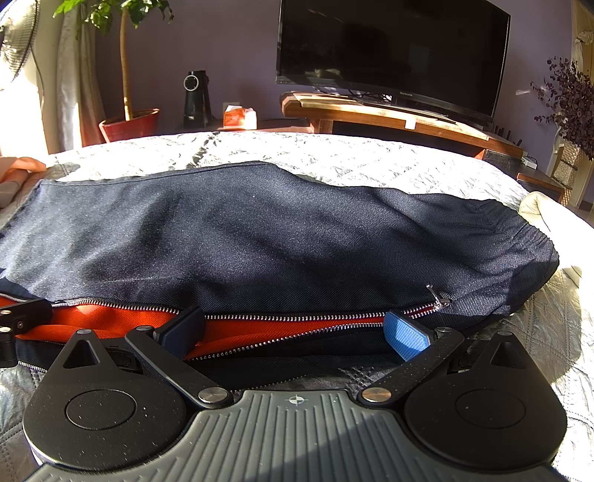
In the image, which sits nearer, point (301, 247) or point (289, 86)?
point (301, 247)

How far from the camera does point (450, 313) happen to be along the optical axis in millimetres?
147

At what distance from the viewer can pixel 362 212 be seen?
235 mm

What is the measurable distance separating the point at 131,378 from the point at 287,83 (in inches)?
42.29

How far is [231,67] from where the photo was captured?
1053 mm

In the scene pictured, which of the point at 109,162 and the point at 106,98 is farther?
the point at 106,98

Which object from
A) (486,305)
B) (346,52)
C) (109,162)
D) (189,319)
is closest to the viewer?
(189,319)

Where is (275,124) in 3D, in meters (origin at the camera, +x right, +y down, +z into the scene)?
(-0.089, -0.530, 1.087)

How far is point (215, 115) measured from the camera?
3.700ft

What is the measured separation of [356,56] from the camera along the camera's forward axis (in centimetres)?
85.3

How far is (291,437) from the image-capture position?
43 mm

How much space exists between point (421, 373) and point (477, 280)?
0.430 ft

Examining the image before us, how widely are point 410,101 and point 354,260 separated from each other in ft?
3.71

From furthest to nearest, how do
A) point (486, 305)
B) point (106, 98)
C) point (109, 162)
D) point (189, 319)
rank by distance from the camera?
point (106, 98), point (109, 162), point (486, 305), point (189, 319)

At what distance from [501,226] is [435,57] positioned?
110.1 centimetres

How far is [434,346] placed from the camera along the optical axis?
77mm

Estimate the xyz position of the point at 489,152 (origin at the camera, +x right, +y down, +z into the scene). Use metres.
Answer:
(0.858, -0.429, 0.957)

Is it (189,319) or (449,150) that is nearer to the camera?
(189,319)

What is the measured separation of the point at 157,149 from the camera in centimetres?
39.5

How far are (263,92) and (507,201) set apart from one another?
3.746 feet

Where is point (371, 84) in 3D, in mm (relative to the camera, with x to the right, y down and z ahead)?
(300, -655, 933)

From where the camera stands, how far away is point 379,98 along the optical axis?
3.491ft

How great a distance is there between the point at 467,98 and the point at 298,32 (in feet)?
2.64
